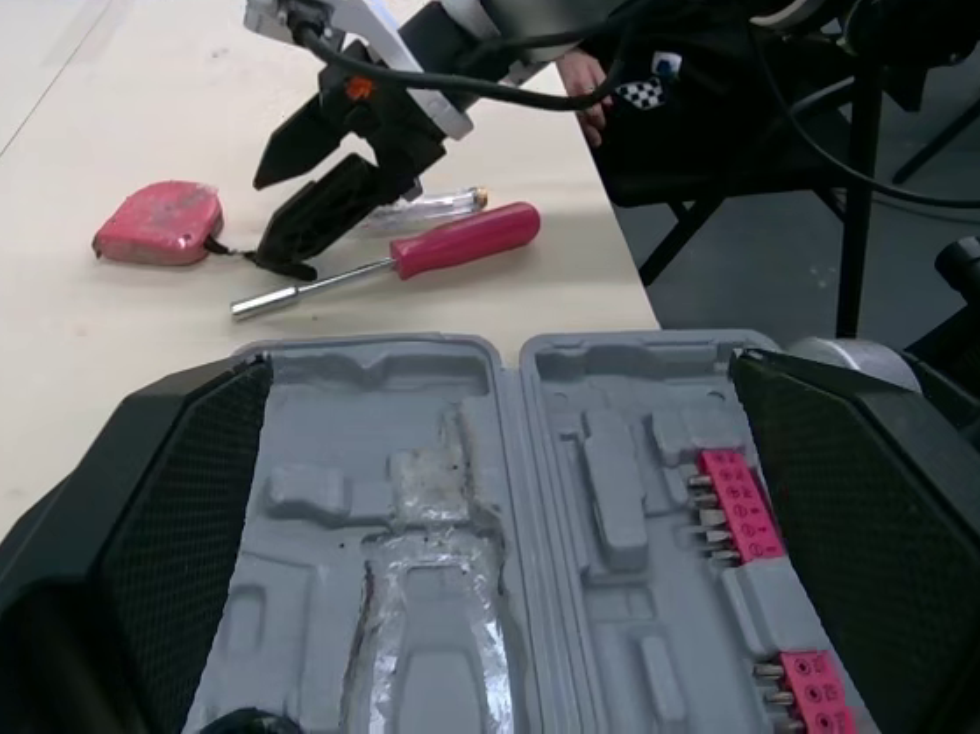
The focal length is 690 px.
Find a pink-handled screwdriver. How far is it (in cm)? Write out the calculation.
Position in the image: (500, 230)
Edges: (232, 310), (538, 218)
Size in pixels = sqrt((538 - 232)^2 + (310 - 218)^2) = 320 px
Physical size ≈ 17.1 cm
Depth = focal length * physical size / size in pixels = 690 * 17.1 / 320 = 36.9 cm
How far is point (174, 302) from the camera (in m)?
0.362
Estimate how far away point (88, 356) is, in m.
0.336
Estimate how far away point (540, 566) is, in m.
0.245
